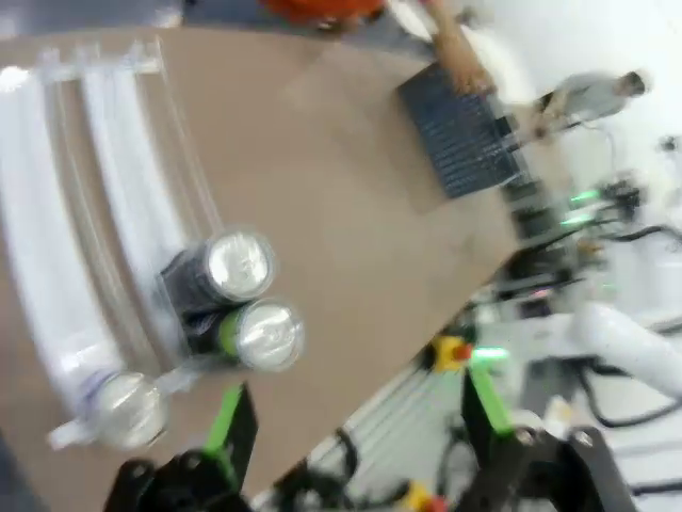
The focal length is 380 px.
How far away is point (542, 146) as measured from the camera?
2425 millimetres

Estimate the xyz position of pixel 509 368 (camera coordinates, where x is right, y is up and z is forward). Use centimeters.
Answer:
(43.0, -24.6, 94.6)

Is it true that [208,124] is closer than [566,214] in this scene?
Yes

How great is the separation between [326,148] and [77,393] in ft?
1.574

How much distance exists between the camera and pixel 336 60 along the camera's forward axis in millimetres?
662

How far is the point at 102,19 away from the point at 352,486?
1857mm

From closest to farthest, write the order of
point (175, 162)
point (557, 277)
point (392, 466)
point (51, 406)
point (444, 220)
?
1. point (51, 406)
2. point (175, 162)
3. point (392, 466)
4. point (444, 220)
5. point (557, 277)

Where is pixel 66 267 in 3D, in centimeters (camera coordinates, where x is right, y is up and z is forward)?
(-26.0, 0.8, 29.0)

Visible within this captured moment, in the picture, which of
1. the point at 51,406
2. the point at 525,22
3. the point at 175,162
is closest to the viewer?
the point at 51,406

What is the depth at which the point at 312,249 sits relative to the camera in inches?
20.29

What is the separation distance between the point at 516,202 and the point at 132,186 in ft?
9.010

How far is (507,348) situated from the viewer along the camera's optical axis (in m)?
0.930

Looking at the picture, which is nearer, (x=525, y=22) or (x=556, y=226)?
(x=556, y=226)

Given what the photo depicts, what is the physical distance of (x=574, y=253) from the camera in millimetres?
2304

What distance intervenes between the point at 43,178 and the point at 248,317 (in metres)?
0.258

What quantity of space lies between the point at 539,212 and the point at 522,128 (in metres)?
0.698

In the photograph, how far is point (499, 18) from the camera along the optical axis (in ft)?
12.053

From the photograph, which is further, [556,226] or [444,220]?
[556,226]

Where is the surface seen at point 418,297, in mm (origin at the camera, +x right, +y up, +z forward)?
(121, -36, 658)

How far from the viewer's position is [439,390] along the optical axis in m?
0.870

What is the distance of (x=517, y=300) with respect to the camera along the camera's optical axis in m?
2.809

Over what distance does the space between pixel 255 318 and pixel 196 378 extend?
0.483 feet

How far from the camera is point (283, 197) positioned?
0.498 metres
